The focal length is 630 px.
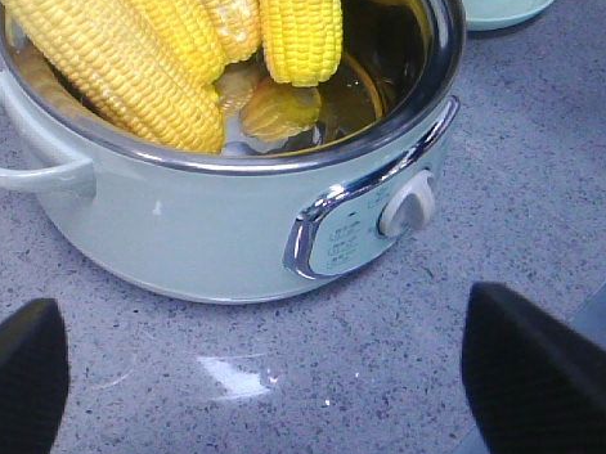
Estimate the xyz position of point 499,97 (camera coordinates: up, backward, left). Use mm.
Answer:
(102, -502, -153)

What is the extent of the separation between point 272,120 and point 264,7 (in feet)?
0.24

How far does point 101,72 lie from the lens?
292 mm

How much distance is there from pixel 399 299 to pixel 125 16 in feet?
0.73

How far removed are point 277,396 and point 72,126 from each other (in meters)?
0.18

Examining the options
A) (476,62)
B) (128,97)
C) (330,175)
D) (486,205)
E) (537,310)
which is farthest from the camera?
(476,62)

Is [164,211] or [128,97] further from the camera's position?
[128,97]

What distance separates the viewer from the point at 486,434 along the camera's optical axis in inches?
4.65

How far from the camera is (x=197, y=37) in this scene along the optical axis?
350 mm

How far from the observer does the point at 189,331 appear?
361 mm

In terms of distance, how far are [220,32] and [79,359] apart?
0.21m

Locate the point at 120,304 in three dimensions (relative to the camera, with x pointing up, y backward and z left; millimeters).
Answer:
(-44, -364, 104)

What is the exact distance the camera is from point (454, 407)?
35.8 cm

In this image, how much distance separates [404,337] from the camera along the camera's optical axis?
377mm

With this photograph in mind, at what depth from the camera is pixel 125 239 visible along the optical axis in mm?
306

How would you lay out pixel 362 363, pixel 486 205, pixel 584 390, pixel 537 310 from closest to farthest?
1. pixel 584 390
2. pixel 537 310
3. pixel 362 363
4. pixel 486 205

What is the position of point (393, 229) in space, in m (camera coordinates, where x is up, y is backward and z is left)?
(-0.001, -0.321, -0.045)

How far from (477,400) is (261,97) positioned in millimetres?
322

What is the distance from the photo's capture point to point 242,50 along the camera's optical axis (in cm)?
39.1

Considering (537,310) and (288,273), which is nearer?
(537,310)

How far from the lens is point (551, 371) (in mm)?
94

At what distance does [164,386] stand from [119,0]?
0.652 ft

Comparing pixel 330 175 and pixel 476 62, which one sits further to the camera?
pixel 476 62
